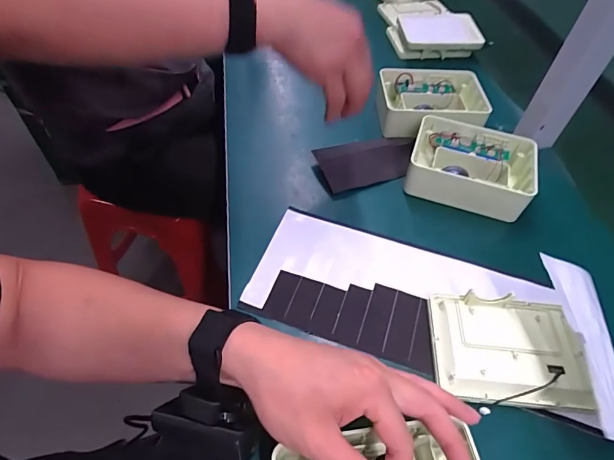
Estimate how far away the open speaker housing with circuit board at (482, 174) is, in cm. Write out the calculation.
Opposite edges: (411, 154), (538, 188)
Physical size ≈ 16.5 cm
Size in the image = sqrt((538 - 411)^2 + (188 - 154)^2) = 131 px
Focal length ≈ 400 px
Distance = focal length * physical size / size in the image = 400 * 16.5 / 131 = 50.4 cm
